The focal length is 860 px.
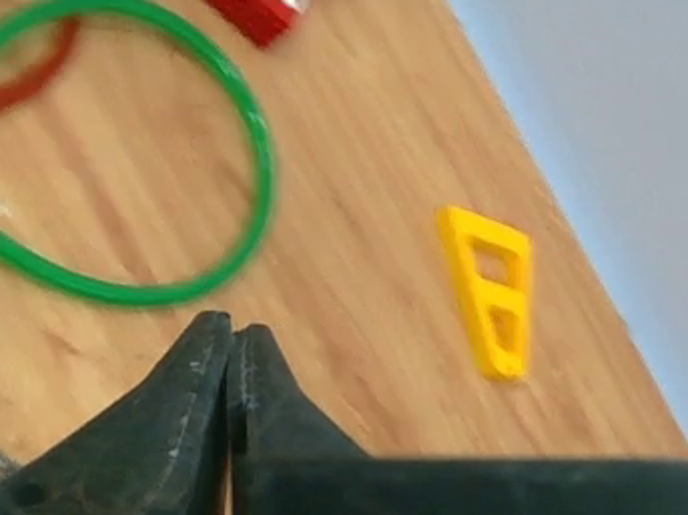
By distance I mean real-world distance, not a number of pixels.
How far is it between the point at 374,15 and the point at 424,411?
31.8 cm

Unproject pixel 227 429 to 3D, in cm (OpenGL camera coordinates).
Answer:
(-1.3, -1.9, -9.4)

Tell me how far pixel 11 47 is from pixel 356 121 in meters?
0.264

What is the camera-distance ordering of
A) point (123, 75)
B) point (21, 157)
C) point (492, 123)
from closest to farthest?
point (21, 157) < point (123, 75) < point (492, 123)

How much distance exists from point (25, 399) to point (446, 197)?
0.382 m

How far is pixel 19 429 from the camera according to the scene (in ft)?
1.272

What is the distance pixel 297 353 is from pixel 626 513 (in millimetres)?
490

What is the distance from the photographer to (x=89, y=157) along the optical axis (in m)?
0.460

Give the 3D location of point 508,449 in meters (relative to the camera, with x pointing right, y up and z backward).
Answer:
(0.116, -0.137, -0.634)

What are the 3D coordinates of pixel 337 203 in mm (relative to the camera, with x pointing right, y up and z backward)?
(-5, 37, -589)

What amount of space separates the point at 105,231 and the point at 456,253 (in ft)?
0.944

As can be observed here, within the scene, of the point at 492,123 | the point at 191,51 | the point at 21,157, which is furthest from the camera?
the point at 492,123

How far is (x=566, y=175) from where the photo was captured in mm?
802

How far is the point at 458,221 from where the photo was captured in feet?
2.156

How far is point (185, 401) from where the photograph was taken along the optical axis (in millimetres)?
100

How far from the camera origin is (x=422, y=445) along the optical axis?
1.882 feet

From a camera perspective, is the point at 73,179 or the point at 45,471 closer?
the point at 45,471

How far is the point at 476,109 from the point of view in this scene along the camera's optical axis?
2.467 feet

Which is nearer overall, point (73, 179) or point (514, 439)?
point (73, 179)

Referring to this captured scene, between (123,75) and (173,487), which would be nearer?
(173,487)

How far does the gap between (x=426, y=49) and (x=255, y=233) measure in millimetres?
291

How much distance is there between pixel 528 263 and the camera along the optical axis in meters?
0.700

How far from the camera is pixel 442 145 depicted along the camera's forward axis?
69.9cm
